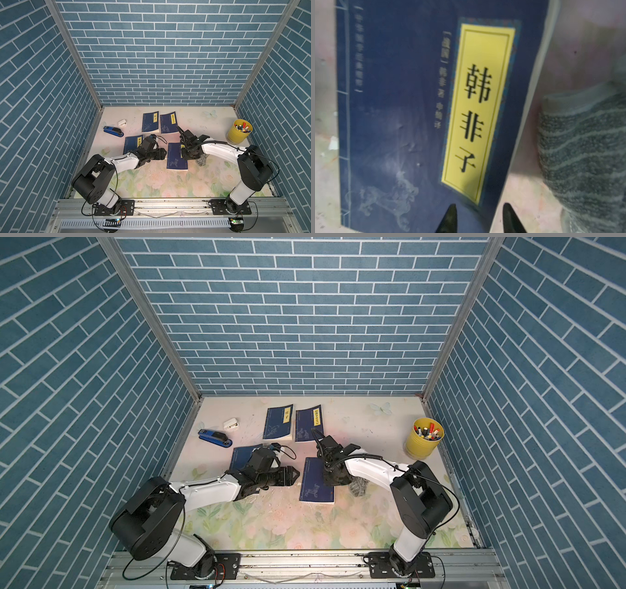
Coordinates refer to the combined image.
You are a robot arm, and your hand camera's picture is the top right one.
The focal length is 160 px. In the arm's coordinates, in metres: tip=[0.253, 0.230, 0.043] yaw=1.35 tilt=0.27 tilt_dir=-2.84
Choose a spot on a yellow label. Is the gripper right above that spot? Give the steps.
Yellow label: pixel (480, 110)
Where the gripper would land: (484, 188)
Error right in the picture ≈ -0.003 m
Error up in the picture ≈ 0.054 m
Picture right, in the arm's axes = (cos(yaw), sin(yaw)) = (cos(1.35), sin(1.35)) = (0.219, 0.976)
Picture up, in the arm's axes = (-sin(yaw), cos(yaw)) = (-0.976, 0.219)
Move = error right * picture right + error up * picture up = -0.003 * (0.219, 0.976) + 0.054 * (-0.976, 0.219) = (-0.053, 0.009) m
New position = tip + move = (0.253, 0.230) + (-0.053, 0.009) = (0.200, 0.239) m
Length of the move = sqrt((-0.053)^2 + 0.009^2) = 0.054 m
Lined up (within 0.02 m)? 0.054 >= 0.02, so no
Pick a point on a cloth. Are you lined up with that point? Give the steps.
Cloth: pixel (600, 157)
Where the gripper would land: (484, 188)
Error right in the picture ≈ 0.070 m
Error up in the picture ≈ 0.029 m
Picture right, in the arm's axes = (cos(yaw), sin(yaw)) = (cos(1.35), sin(1.35)) = (0.219, 0.976)
Picture up, in the arm's axes = (-sin(yaw), cos(yaw)) = (-0.976, 0.219)
Move = error right * picture right + error up * picture up = 0.070 * (0.219, 0.976) + 0.029 * (-0.976, 0.219) = (-0.013, 0.075) m
New position = tip + move = (0.253, 0.230) + (-0.013, 0.075) = (0.240, 0.305) m
Length of the move = sqrt((-0.013)^2 + 0.075^2) = 0.076 m
Lined up (within 0.02 m)? 0.076 >= 0.02, so no
